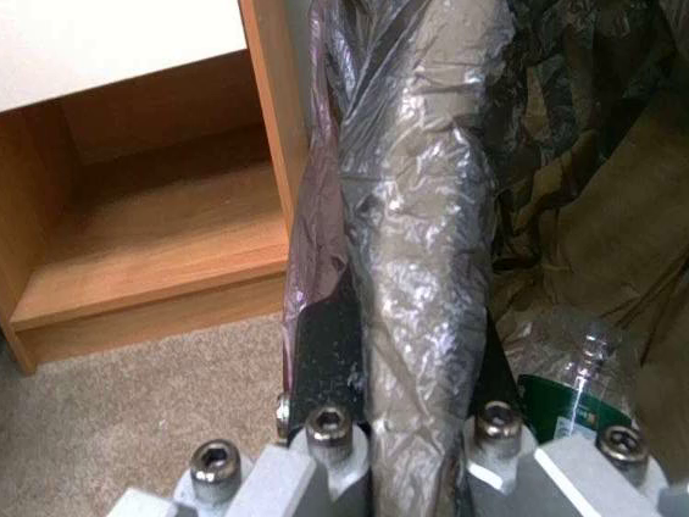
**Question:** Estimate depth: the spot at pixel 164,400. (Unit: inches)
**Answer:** Roughly 27.2in.

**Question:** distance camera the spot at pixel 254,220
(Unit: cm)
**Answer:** Roughly 77.3cm.

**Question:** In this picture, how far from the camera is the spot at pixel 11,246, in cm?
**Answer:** Roughly 73.3cm.

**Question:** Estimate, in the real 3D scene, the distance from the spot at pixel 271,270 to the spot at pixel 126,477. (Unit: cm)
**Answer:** Roughly 23.3cm.

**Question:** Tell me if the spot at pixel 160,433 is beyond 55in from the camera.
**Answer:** No.

